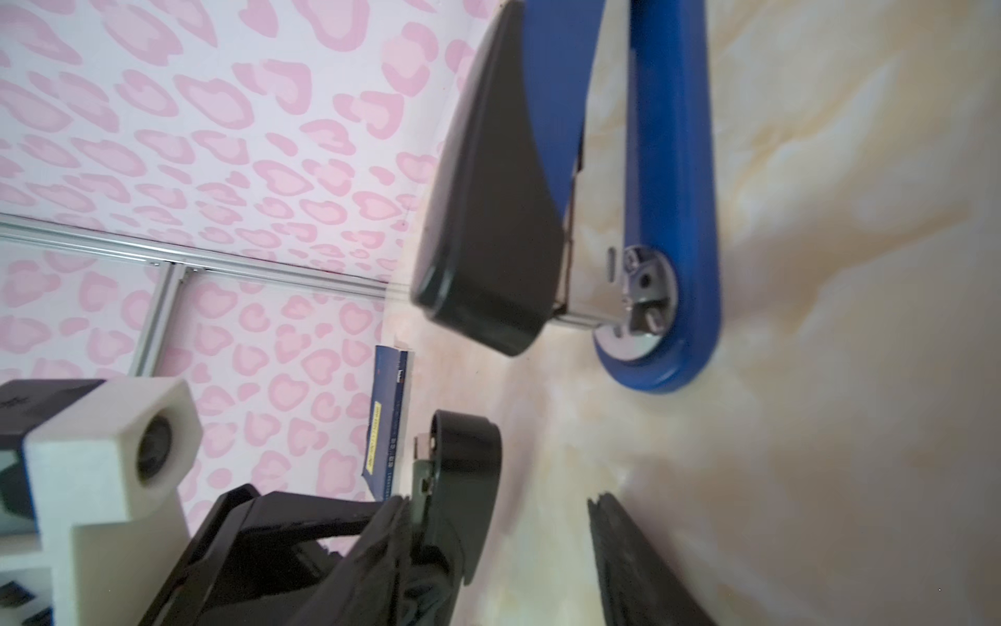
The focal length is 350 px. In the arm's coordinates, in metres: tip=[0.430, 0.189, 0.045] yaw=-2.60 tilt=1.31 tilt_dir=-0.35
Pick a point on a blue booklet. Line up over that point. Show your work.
Blue booklet: pixel (391, 359)
Going straight down, the gripper lands at: (597, 507)
Error right in the picture ≈ -0.386 m
Error up in the picture ≈ 0.136 m
Picture right, in the arm's axes = (cos(yaw), sin(yaw)) = (cos(-2.60), sin(-2.60)) = (-0.857, -0.516)
Picture up, in the arm's axes = (-sin(yaw), cos(yaw)) = (0.516, -0.857)
Move = error right * picture right + error up * picture up = -0.386 * (-0.857, -0.516) + 0.136 * (0.516, -0.857) = (0.401, 0.083) m
New position = tip + move = (0.430, 0.189) + (0.401, 0.083) = (0.831, 0.272) m
Distance to move = sqrt(0.401^2 + 0.083^2) = 0.409 m
Lined up before the move (within 0.02 m)? 0.409 >= 0.02, so no
